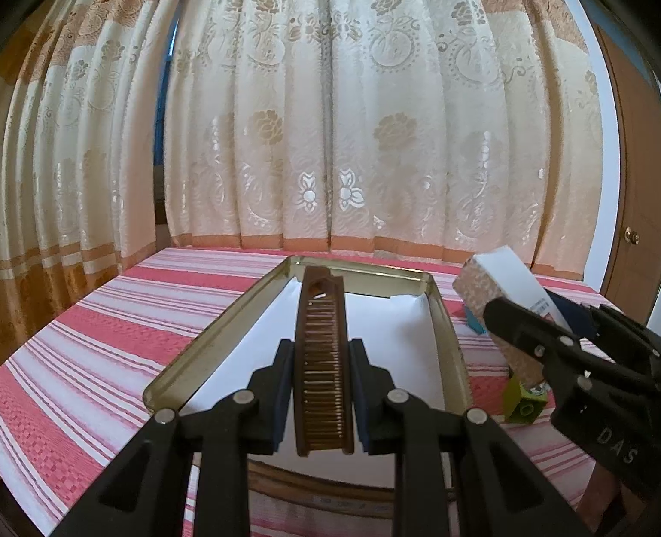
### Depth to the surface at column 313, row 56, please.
14.6 in

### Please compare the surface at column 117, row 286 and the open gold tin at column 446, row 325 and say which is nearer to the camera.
the open gold tin at column 446, row 325

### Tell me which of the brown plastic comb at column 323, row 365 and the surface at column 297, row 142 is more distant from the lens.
the surface at column 297, row 142

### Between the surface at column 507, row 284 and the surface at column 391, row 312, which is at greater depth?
the surface at column 391, row 312

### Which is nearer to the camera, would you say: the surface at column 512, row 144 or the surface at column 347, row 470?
the surface at column 347, row 470

